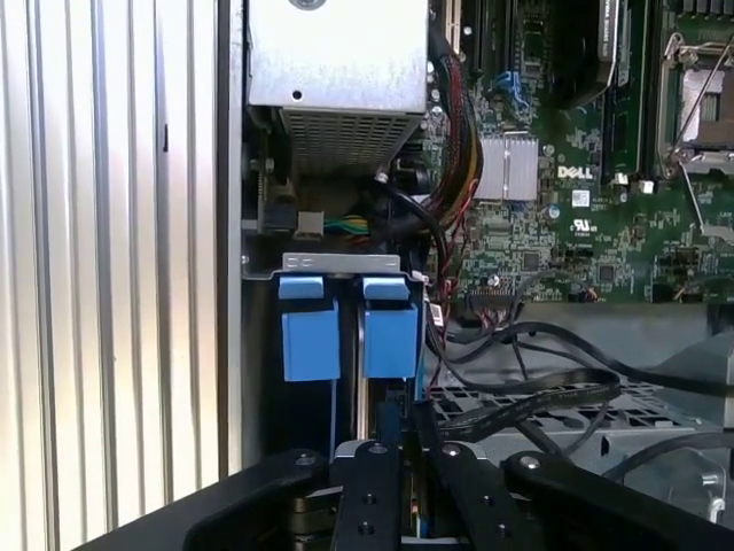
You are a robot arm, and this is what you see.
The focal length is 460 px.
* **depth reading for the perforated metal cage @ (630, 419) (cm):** 26.4
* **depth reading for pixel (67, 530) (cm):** 31.3
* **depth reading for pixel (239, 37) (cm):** 15.0
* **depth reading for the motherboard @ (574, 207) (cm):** 32.0
